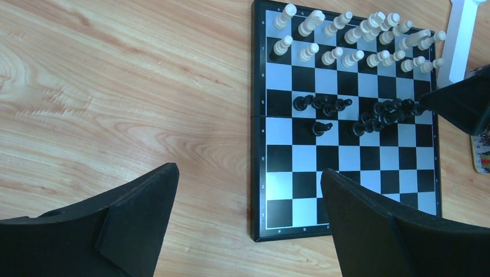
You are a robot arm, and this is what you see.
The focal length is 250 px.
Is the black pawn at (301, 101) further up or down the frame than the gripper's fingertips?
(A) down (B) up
B
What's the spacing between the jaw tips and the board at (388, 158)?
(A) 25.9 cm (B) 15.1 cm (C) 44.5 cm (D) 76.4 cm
A
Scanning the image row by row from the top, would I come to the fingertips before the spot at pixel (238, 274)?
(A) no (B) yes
B
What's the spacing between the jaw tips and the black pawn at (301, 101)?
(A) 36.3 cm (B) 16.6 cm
B
